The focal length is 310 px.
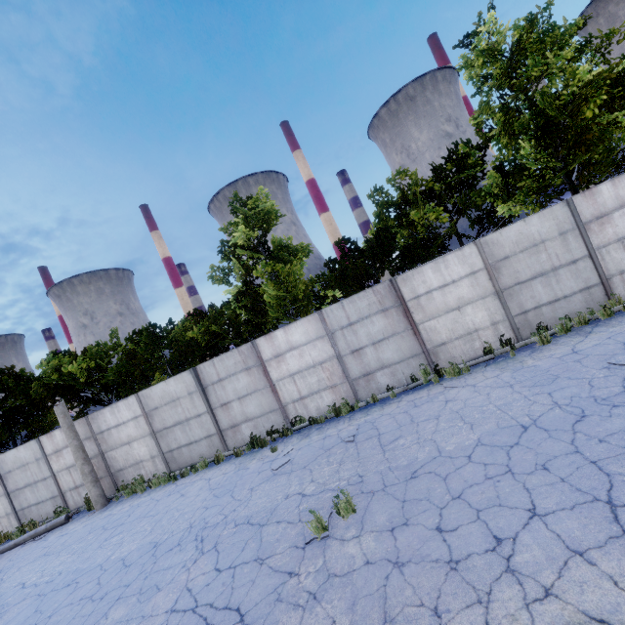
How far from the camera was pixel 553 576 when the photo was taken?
335 centimetres

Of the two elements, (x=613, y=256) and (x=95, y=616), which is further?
(x=613, y=256)

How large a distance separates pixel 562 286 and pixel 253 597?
1158cm

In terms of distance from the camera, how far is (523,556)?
3.69m

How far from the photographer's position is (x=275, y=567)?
527 centimetres

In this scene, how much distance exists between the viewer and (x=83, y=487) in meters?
14.2

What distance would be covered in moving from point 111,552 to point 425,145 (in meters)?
85.9

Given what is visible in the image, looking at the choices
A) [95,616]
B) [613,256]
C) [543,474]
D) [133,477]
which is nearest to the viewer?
[543,474]

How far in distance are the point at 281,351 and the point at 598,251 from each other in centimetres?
1097

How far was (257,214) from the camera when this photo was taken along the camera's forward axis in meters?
14.5

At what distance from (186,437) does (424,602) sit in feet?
38.0

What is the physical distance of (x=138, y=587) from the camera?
6.43m

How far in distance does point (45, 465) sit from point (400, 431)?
654 inches

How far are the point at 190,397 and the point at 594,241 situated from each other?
15325 millimetres

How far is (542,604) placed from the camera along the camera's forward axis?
10.3 ft

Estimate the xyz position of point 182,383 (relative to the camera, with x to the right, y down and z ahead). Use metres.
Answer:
(-5.39, 2.93, 12.91)

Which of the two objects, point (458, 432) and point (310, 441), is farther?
point (310, 441)

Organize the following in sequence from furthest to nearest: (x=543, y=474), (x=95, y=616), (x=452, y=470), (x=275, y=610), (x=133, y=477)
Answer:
1. (x=133, y=477)
2. (x=95, y=616)
3. (x=452, y=470)
4. (x=543, y=474)
5. (x=275, y=610)

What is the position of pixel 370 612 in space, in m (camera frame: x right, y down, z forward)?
(0.71, 3.68, 3.83)

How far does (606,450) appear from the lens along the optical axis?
4.64 m

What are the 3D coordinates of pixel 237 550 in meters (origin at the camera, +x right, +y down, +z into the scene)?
(-1.48, 4.71, 6.19)

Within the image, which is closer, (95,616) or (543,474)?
(543,474)

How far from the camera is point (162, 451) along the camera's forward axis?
13.3 metres
